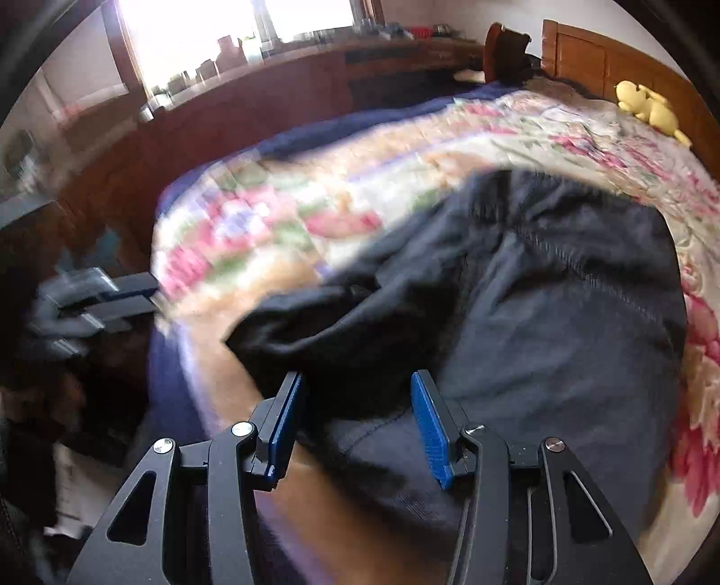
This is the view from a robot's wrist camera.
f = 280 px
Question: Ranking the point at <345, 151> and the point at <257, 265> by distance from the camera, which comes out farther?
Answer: The point at <345, 151>

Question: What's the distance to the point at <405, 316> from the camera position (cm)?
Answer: 14.5 centimetres

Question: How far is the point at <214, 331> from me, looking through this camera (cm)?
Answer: 20.2 centimetres

